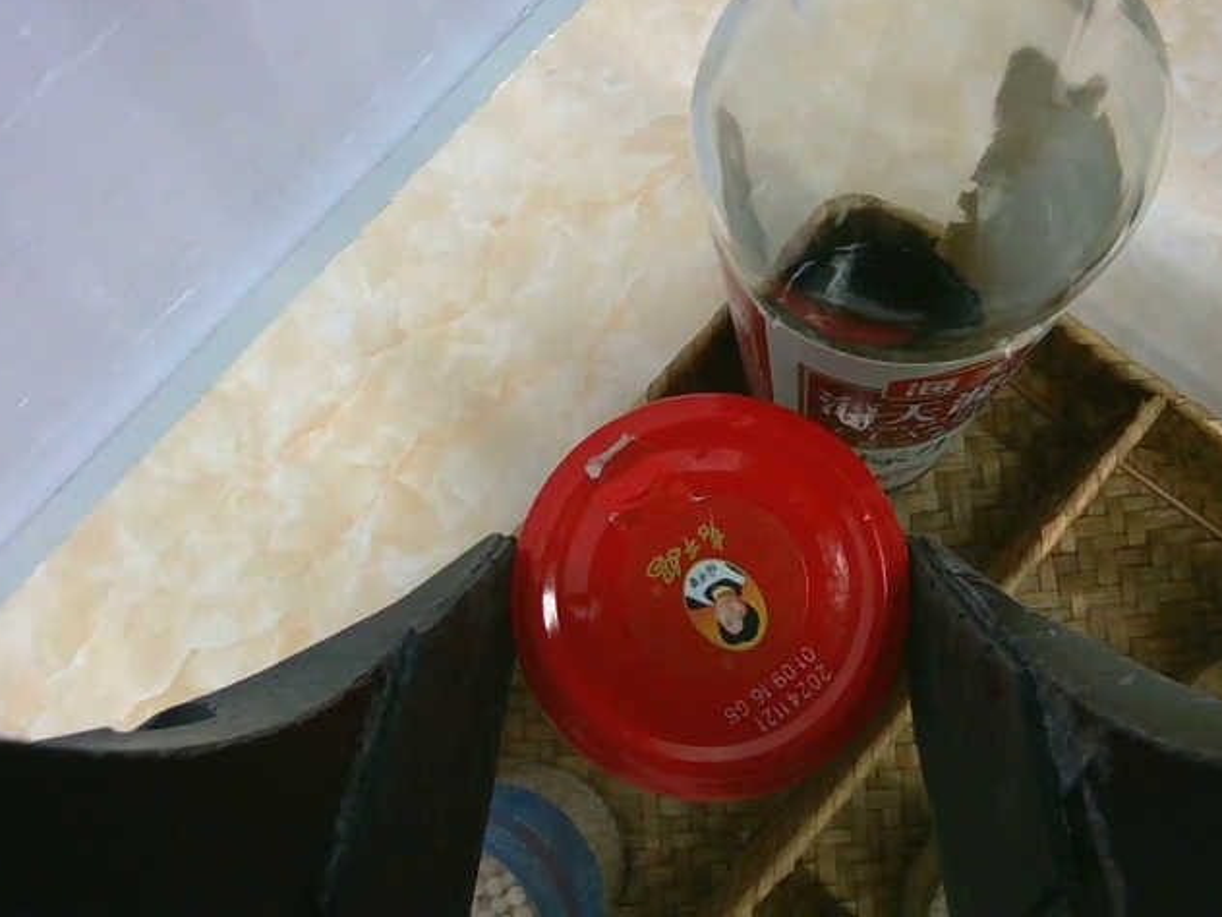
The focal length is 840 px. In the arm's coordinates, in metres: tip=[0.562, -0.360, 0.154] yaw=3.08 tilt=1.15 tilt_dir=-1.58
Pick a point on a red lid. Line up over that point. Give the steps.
Red lid: pixel (710, 577)
Going straight down, the gripper lands at: (709, 561)
Error right in the picture ≈ 0.003 m
Error up in the picture ≈ -0.006 m
Picture right, in the arm's axes = (cos(yaw), sin(yaw)) = (cos(3.08), sin(3.08)) = (-0.998, 0.062)
Picture up, in the arm's axes = (-sin(yaw), cos(yaw)) = (-0.062, -0.998)
Move = error right × picture right + error up × picture up = 0.003 × (-0.998, 0.062) + (-0.006) × (-0.062, -0.998) = (-0.003, 0.006) m
New position = tip + move = (0.562, -0.360) + (-0.003, 0.006) = (0.559, -0.354) m
Length of the move = √((-0.003)² + 0.006²) = 0.007 m
Lined up to begin with (within 0.02 m)? 0.007 < 0.02, so yes
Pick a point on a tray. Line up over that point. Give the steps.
Tray: pixel (1126, 511)
Going straight down, the gripper lands at: (709, 561)
Error right in the picture ≈ 0.117 m
Error up in the picture ≈ 0.032 m
Picture right, in the arm's axes = (cos(yaw), sin(yaw)) = (cos(3.08), sin(3.08)) = (-0.998, 0.062)
Picture up, in the arm's axes = (-sin(yaw), cos(yaw)) = (-0.062, -0.998)
Move = error right × picture right + error up × picture up = 0.117 × (-0.998, 0.062) + 0.032 × (-0.062, -0.998) = (-0.119, -0.025) m
New position = tip + move = (0.562, -0.360) + (-0.119, -0.025) = (0.443, -0.385) m
Length of the move = √((-0.119)² + (-0.025)²) = 0.122 m
Lined up to begin with (within 0.02 m)? 0.122 ≥ 0.02, so no
